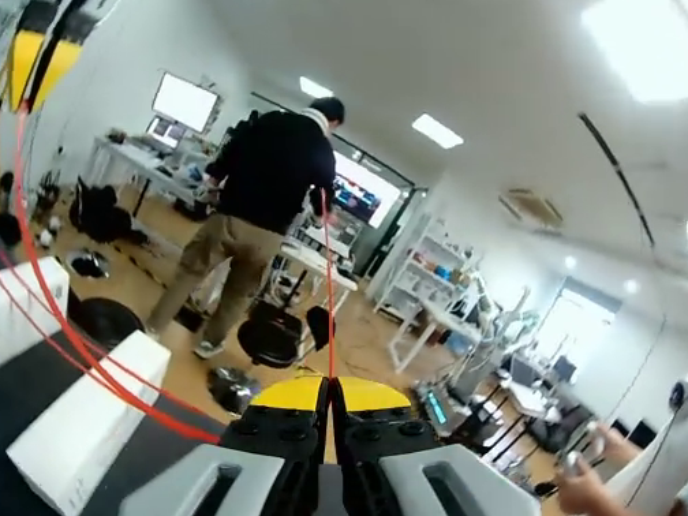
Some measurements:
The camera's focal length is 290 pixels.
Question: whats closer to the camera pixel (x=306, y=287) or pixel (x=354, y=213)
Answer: pixel (x=354, y=213)

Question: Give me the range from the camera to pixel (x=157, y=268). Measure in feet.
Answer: 6.5

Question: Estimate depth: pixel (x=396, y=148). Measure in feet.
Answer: 15.9

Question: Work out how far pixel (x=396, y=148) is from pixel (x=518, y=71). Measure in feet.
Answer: 11.5

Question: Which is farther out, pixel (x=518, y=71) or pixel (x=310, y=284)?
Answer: pixel (x=310, y=284)

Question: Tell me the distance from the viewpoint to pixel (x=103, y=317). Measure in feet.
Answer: 2.5

